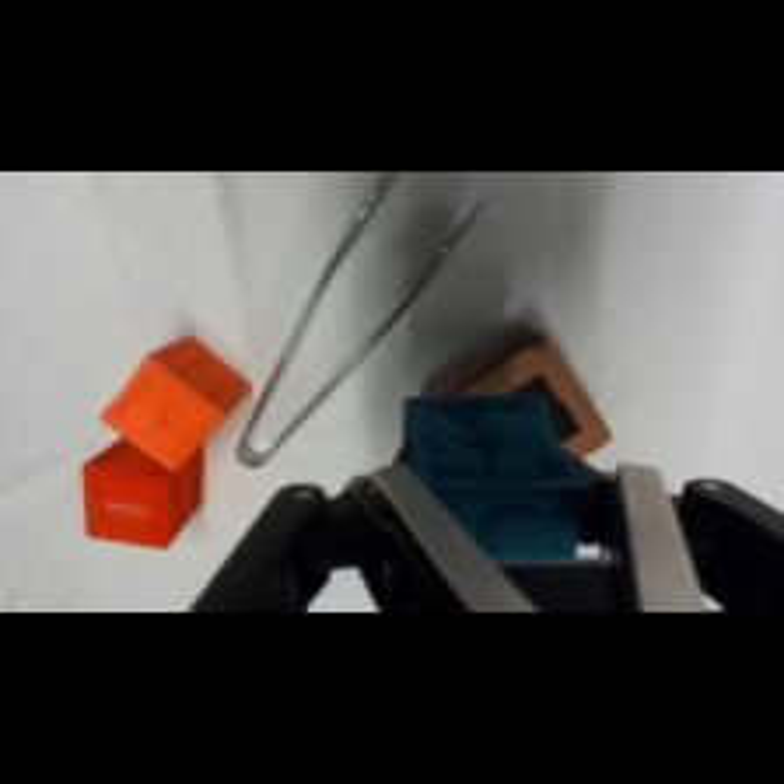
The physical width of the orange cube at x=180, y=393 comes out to 7.1 cm.
